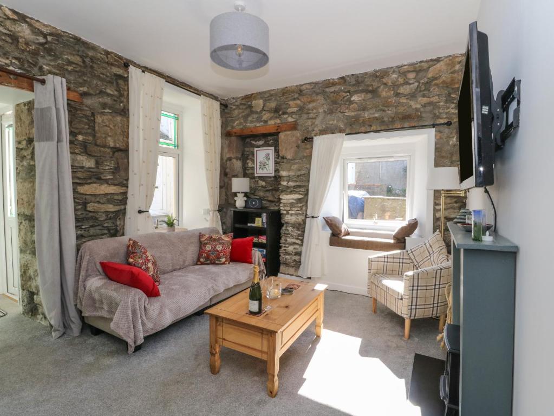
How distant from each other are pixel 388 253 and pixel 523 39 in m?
2.44

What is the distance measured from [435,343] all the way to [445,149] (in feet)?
6.57

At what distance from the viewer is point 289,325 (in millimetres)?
2143

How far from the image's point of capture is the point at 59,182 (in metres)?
2.67

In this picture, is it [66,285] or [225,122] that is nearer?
[66,285]

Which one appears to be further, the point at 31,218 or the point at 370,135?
the point at 370,135

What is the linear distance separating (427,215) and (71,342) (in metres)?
3.69

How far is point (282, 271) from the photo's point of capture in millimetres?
4410

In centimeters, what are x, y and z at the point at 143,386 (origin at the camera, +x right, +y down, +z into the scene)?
(-88, 118, 202)

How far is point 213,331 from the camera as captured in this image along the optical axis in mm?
2160

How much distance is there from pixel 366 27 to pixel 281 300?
2.54m

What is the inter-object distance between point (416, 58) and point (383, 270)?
238cm

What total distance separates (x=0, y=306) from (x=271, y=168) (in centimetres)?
358

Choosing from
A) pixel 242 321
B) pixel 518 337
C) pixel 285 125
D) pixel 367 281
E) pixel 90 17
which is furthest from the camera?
pixel 285 125

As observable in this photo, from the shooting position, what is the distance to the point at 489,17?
6.63 feet

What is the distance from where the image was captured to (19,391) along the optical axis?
1959mm

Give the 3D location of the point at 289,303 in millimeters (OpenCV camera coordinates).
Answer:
(101, 736, 2363)

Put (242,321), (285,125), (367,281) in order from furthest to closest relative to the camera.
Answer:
(285,125), (367,281), (242,321)

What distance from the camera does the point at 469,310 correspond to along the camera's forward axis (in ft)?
3.91

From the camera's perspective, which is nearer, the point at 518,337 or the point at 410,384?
the point at 518,337

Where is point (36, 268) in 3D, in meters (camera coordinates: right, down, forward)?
(-2.27, 0.57, 2.88)

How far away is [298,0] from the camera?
240 cm

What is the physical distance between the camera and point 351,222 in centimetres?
458
